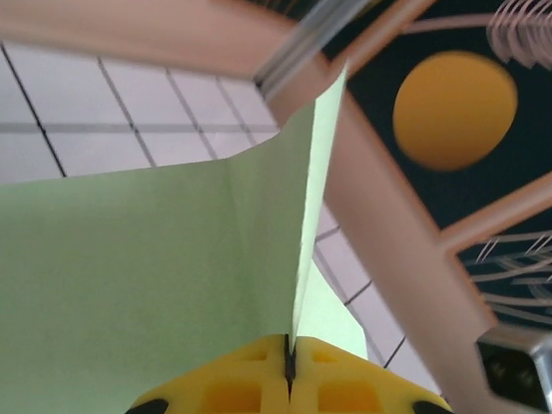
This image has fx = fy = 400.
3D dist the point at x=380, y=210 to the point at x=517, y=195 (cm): 21
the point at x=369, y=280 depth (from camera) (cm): 63
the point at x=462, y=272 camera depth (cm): 63
